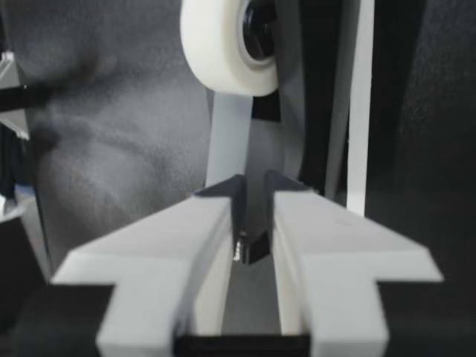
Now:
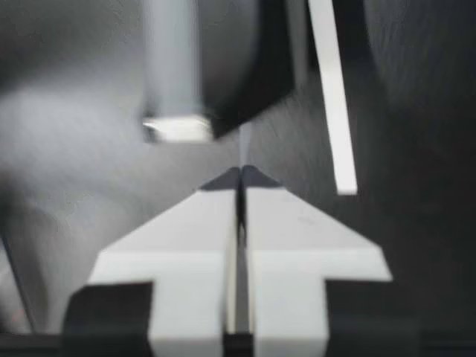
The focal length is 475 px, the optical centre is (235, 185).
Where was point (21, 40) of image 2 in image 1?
[88, 70]
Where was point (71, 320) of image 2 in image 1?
on the gripper
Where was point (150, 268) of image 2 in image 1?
on the gripper
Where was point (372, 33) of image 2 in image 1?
[393, 182]
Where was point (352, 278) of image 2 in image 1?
on the gripper
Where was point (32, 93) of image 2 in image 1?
[89, 116]
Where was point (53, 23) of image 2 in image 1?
[119, 68]
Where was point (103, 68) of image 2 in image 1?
[158, 121]
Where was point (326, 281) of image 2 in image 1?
on the gripper
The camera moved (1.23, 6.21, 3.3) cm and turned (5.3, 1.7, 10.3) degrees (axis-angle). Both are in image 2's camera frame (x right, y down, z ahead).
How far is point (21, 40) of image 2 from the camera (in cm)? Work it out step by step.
In image 1: (88, 70)
Lens distortion: small
Corrected for the turn = (88, 70) rotated by (-5.3, -1.7, -10.3) degrees = (61, 143)
Disparity in y = 143 - 40 = 103 px
Pixels from centre = 143 - 185 = -42 px
Depth = (focal length * move down - pixels from centre * move ahead) / disparity = (475 * 6.21 - (-42) * 3.3) / 103 = (2949.75 - (-138.6)) / 103 = 3088.35 / 103 = 30.0 cm
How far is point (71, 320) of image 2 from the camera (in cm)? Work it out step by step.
In image 1: it moves with the camera, so can't triangulate
Depth by eye ~ 5.7 cm
